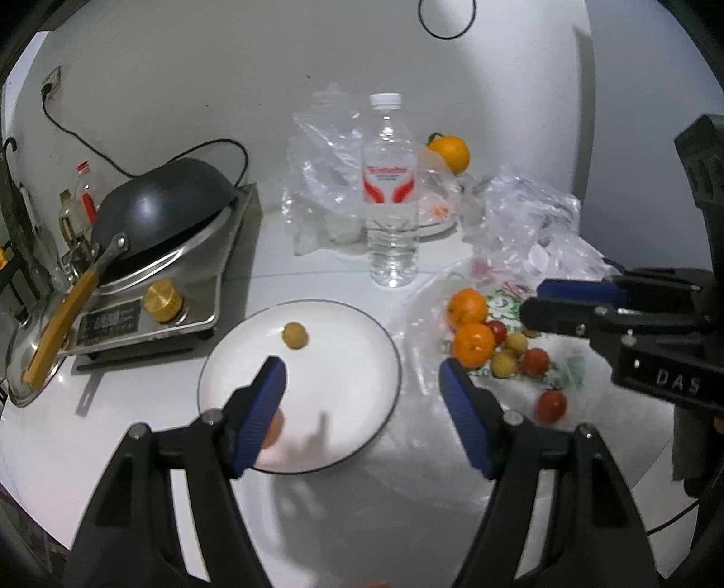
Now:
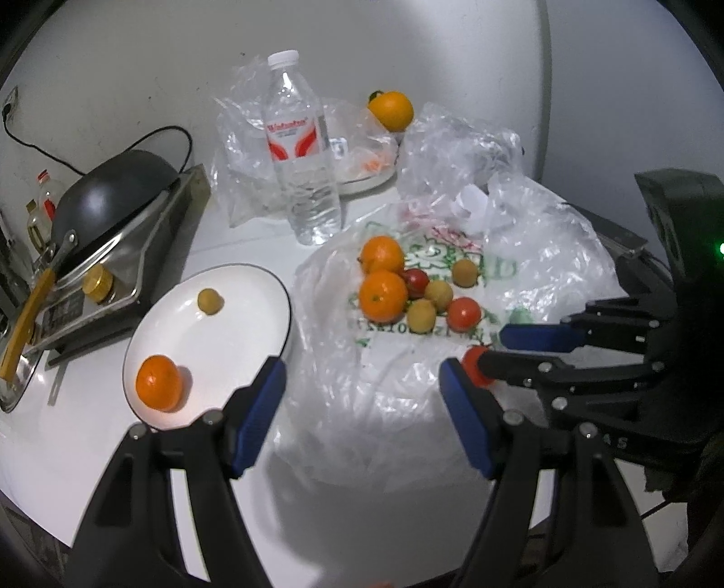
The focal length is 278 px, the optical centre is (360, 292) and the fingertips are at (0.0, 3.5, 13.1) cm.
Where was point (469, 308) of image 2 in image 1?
[541, 358]
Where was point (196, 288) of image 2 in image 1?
[279, 320]
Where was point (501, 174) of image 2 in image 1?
[561, 235]
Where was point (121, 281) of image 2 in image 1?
[193, 302]
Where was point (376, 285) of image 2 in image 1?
[472, 335]
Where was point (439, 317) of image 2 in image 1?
[515, 364]
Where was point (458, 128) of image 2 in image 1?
[531, 191]
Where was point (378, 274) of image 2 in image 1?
[471, 326]
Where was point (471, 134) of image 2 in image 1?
[543, 198]
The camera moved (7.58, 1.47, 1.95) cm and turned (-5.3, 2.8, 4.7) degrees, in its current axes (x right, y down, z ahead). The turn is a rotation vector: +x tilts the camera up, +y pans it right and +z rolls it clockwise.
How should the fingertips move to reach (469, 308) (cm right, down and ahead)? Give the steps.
In image 1: (541, 358)
Lens distortion: too large to triangulate
Estimated depth: about 20.2 cm
Right of the camera: about 8.4 cm
Down from the camera: about 1.3 cm
Offset = (right, down, depth) - fingertips = (8.4, 1.3, 20.2) - (0.0, 3.5, 13.1) = (8.4, -2.2, 7.1) cm
Is that point where the fingertips would close? no
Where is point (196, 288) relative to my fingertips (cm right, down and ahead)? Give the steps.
In image 1: (279, 320)
Lens distortion: too large to triangulate
Estimated depth: about 25.7 cm
Right of the camera: about -17.3 cm
Down from the camera: about -0.3 cm
Offset = (right, down, depth) - fingertips = (-17.3, -0.3, 25.7) - (0.0, 3.5, 13.1) = (-17.3, -3.8, 12.6) cm
Is that point where the fingertips would close? no
